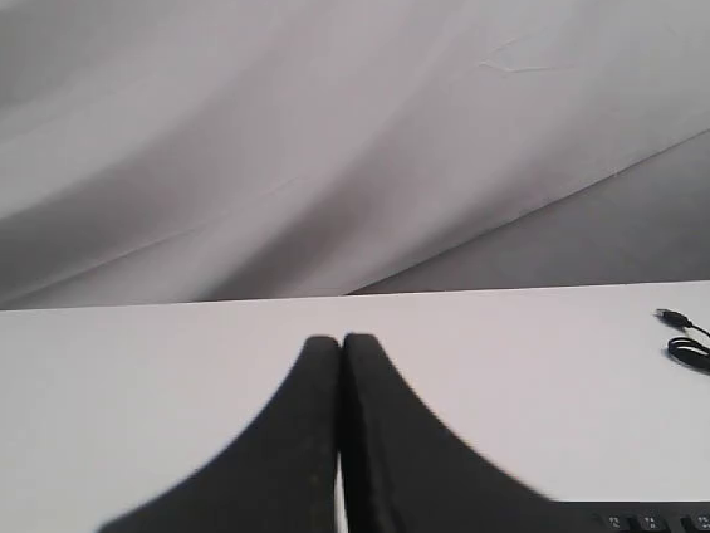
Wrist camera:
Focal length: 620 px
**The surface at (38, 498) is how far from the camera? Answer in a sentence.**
The estimated depth of the surface at (38, 498) from the camera is 375 mm.

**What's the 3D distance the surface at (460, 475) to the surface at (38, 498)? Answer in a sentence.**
Going straight from the surface at (460, 475) to the surface at (38, 498) covers 382 mm.

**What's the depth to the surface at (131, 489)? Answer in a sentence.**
From where the picture was taken, the surface at (131, 489) is about 373 mm away.

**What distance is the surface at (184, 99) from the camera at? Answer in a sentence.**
The surface at (184, 99) lies at roughly 655 mm from the camera.

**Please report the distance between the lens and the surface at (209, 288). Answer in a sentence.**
Looking through the camera, the surface at (209, 288) is about 756 mm away.

